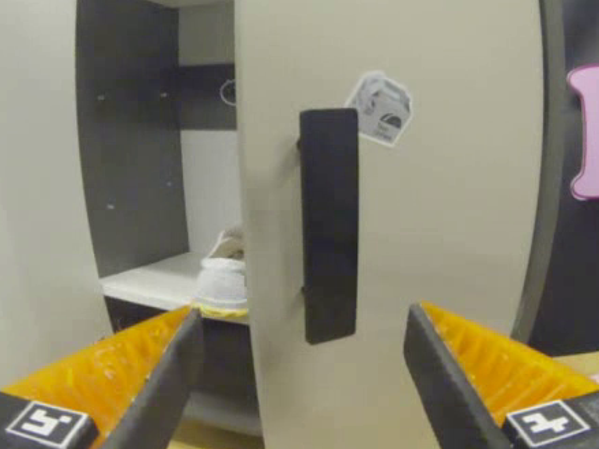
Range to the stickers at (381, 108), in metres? ~0.286 metres
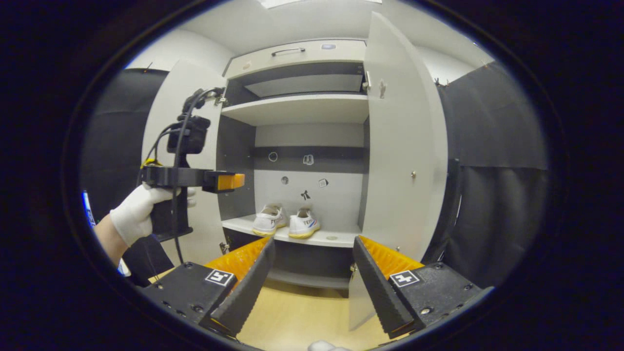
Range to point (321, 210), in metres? ~0.662 metres
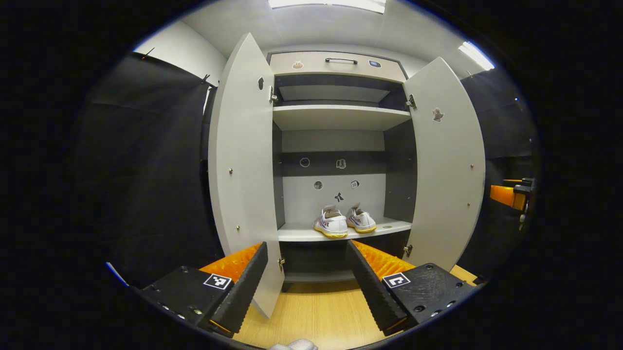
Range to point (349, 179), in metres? ~0.720 metres
